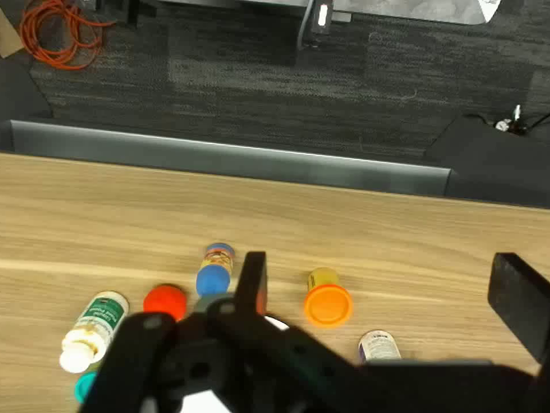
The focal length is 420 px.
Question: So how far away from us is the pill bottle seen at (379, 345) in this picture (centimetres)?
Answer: 49.6

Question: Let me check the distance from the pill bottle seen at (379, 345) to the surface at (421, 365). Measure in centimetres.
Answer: 43.3

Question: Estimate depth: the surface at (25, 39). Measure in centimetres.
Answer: 129.6

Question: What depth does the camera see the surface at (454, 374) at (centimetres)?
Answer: 9.0

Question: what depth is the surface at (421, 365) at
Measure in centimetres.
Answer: 9.4

